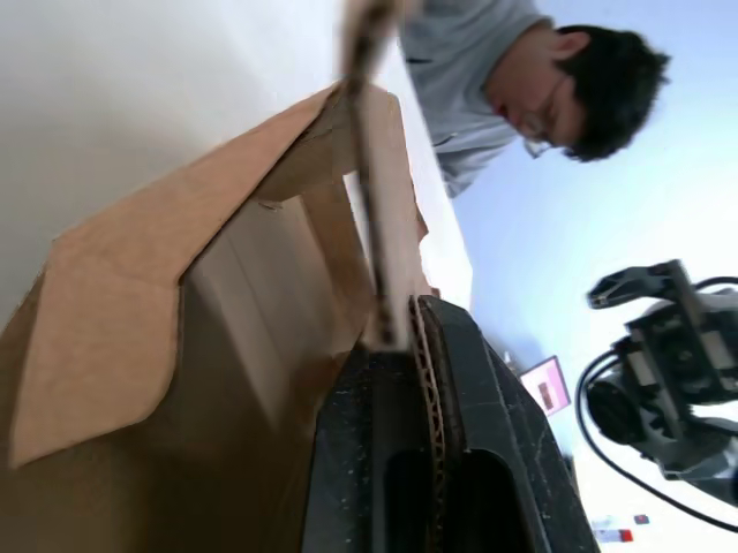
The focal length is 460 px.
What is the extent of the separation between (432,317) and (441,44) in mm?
923

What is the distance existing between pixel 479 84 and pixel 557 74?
0.472 ft

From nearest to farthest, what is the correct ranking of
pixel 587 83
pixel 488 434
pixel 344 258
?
pixel 488 434, pixel 344 258, pixel 587 83

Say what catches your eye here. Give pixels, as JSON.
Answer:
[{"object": "box", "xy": [174, 312]}]

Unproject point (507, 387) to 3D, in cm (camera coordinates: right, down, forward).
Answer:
(2.0, 1.6, 6.5)

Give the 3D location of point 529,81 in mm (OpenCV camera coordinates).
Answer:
(303, -366, 846)

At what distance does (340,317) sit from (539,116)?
83.7 centimetres

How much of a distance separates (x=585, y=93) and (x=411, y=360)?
91.3 centimetres

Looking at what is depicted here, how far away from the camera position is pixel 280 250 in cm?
14.2

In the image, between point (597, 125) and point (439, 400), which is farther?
point (597, 125)

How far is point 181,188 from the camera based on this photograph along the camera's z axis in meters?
0.061

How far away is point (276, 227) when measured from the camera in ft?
0.474

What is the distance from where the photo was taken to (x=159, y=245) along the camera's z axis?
0.058 metres

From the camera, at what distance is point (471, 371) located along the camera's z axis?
0.064m

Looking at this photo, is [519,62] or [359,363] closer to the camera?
[359,363]

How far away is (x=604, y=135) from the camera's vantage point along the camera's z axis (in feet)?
2.720

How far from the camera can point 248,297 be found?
4.81 inches

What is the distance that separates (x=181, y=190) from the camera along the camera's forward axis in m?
0.061
